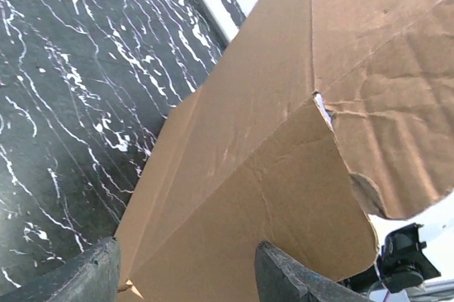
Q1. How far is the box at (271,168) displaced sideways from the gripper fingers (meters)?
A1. 0.033 right

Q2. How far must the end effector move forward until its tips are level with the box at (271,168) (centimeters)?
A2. 1.5

